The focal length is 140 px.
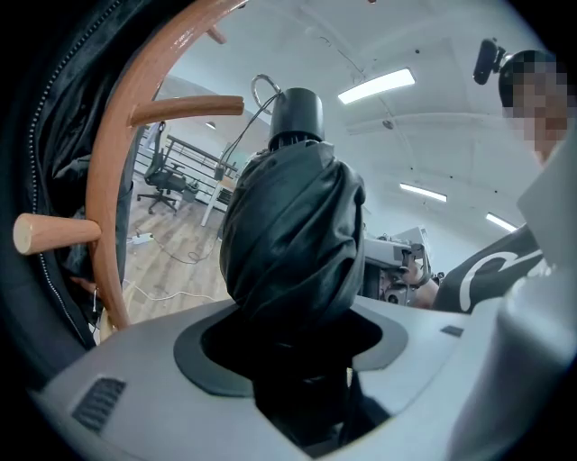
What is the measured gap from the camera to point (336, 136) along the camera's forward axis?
2974 mm

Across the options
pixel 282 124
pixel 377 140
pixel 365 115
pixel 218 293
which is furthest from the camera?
pixel 377 140

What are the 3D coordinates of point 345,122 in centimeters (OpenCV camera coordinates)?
(137.4, -268.0, 272.4)

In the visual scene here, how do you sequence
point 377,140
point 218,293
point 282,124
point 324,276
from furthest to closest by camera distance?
1. point 377,140
2. point 218,293
3. point 282,124
4. point 324,276

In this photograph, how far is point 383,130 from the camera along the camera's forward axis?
88.30 inches

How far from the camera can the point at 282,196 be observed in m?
0.07

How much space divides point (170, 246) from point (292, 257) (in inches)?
66.59

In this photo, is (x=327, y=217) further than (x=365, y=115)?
No

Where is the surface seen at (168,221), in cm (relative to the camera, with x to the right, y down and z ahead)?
(-162.2, -11.1, 144.6)

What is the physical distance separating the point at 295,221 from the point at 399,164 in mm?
4374

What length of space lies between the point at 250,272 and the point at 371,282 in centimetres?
21.2

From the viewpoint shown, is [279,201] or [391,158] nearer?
[279,201]

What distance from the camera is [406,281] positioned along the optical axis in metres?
0.18

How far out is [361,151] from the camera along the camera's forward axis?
334.5 cm

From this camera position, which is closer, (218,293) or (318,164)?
(318,164)

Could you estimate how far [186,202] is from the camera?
222.0 centimetres

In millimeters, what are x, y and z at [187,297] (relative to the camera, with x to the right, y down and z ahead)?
(-811, 542, 861)

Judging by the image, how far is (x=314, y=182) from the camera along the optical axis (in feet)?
0.25

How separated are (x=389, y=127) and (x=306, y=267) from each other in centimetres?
273.3

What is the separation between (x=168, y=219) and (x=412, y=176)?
5.34 m

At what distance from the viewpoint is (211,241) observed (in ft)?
5.70

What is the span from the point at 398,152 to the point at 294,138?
401.2cm

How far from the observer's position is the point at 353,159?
3.46 m
